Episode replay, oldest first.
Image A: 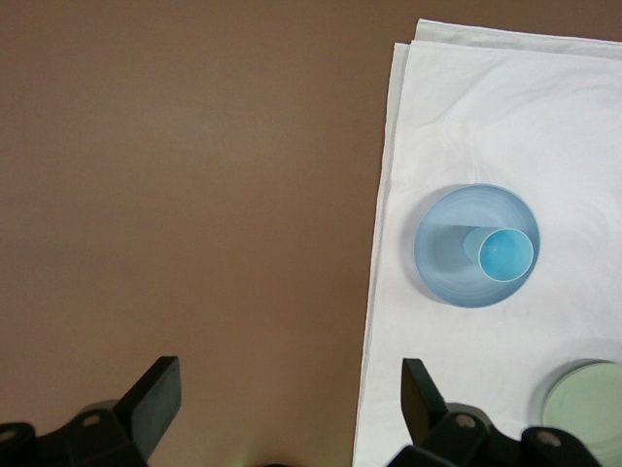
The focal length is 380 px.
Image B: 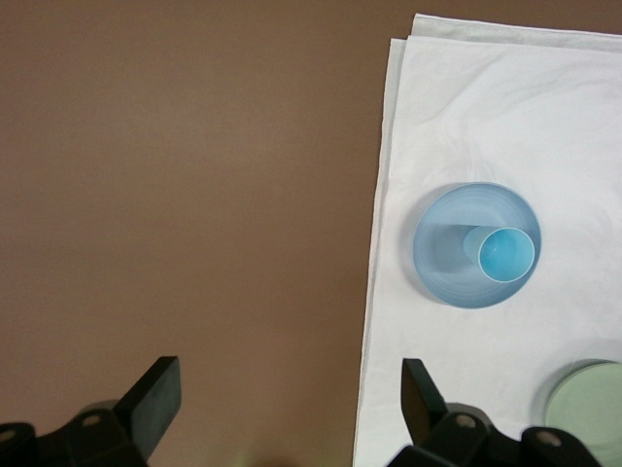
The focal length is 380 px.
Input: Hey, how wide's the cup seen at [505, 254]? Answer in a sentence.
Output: Width-wise, the cup seen at [505, 254] comes in at 96 millimetres.
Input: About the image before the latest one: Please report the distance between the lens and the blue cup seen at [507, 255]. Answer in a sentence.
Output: The blue cup seen at [507, 255] is at a depth of 545 millimetres.
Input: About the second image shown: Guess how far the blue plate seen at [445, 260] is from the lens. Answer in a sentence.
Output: The blue plate seen at [445, 260] appears at a camera distance of 596 millimetres.
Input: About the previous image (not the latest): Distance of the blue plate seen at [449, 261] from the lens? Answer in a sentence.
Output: Looking through the camera, the blue plate seen at [449, 261] is about 608 millimetres away.
